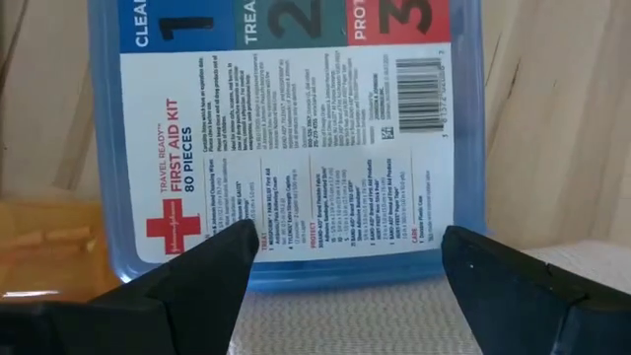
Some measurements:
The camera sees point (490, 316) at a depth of 8 centimetres.
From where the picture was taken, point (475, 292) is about 9 centimetres away.
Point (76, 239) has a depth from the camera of 13 centimetres.
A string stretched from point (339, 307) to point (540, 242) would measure 9 centimetres.
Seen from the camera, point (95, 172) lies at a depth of 13 centimetres.
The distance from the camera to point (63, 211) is 13 centimetres.
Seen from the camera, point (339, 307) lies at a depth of 14 centimetres.
